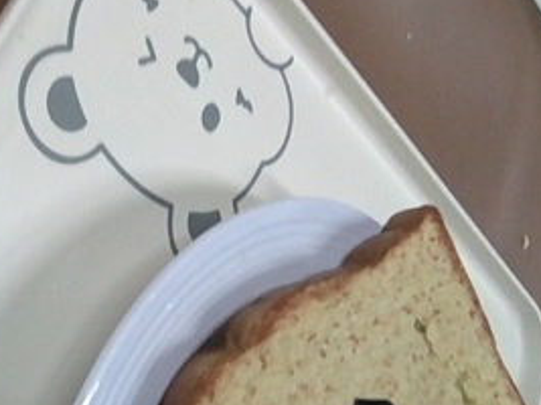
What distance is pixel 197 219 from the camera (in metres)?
0.275

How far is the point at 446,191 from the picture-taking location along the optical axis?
1.274ft

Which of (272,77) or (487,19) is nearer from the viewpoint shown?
(272,77)

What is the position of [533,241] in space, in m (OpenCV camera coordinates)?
(0.157, 0.023, 0.499)

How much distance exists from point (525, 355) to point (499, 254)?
0.196 ft

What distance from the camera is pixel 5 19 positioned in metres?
0.209

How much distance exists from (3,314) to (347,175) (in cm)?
17.4

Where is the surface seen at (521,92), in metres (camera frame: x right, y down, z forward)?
(0.151, -0.068, 0.494)

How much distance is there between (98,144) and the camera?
0.241 metres

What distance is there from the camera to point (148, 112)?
0.257 m

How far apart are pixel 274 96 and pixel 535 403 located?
269mm

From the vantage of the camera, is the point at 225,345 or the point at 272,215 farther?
the point at 272,215

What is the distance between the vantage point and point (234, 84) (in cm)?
28.9

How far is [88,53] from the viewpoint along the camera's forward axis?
237mm

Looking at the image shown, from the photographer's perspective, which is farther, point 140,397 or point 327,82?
point 327,82

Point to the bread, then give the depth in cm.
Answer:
(408, 339), 26.1 cm

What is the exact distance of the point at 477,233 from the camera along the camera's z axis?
411 mm

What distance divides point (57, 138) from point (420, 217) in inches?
4.95
